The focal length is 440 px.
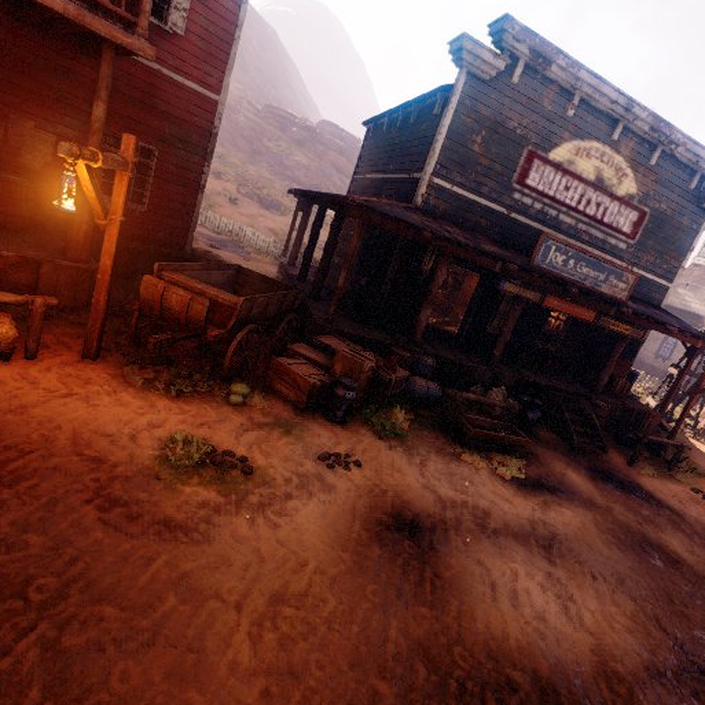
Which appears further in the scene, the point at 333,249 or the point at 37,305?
the point at 333,249

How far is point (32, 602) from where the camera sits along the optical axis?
3.43m

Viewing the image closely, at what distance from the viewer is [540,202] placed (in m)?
12.3

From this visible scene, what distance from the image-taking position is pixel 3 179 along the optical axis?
8.55 metres

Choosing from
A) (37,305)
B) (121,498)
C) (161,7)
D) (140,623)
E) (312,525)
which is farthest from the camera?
(161,7)

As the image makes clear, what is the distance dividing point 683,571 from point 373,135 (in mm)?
16366

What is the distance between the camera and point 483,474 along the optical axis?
25.4ft

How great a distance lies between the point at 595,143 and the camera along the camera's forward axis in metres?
12.0

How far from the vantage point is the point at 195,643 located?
347 centimetres

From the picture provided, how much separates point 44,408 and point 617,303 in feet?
40.9

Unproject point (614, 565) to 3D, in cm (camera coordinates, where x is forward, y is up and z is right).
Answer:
(627, -320, 396)

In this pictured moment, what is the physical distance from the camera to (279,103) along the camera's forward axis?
221ft

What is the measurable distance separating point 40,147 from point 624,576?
43.7ft

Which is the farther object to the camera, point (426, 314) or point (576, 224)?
point (576, 224)

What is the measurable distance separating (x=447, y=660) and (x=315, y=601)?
1.32 m

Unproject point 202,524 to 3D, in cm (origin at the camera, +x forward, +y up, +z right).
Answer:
(463, -176, -151)

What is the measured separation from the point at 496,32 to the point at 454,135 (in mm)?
2489

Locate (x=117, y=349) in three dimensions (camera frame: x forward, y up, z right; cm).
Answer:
(783, 4, -395)

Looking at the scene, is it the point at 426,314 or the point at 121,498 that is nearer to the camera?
the point at 121,498

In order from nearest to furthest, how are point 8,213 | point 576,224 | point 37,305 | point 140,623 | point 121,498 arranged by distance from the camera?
point 140,623
point 121,498
point 37,305
point 8,213
point 576,224

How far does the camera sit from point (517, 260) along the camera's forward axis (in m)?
10.7

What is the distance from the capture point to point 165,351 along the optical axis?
27.7ft

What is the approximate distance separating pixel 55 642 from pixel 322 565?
2.24 metres
